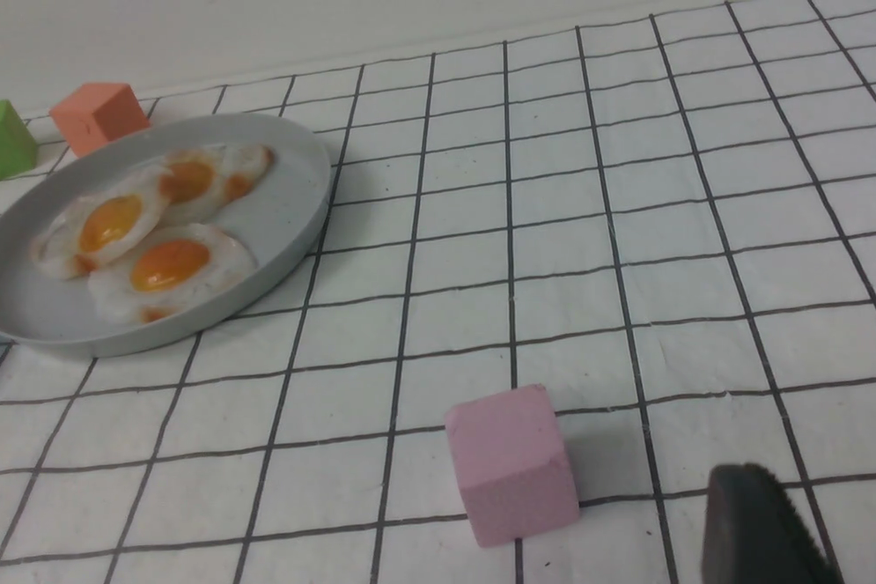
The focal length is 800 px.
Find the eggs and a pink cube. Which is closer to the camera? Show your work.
Eggs: pixel (139, 238), depth ≈ 40.2 cm
Pink cube: pixel (512, 462), depth ≈ 24.3 cm
Depths: 24.3 < 40.2
Closer: pink cube
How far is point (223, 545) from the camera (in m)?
0.283
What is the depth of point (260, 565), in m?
0.275
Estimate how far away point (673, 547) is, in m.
0.254
